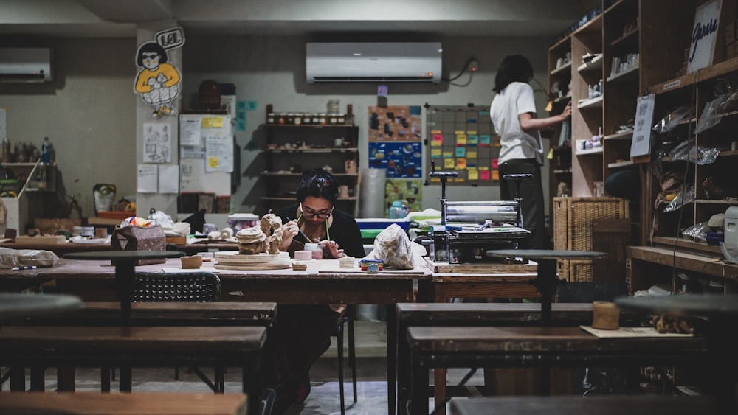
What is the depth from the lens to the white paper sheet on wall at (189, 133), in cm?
728.9
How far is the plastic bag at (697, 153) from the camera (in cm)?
392.8
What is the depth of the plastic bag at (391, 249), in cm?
310.7
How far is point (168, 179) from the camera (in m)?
7.305
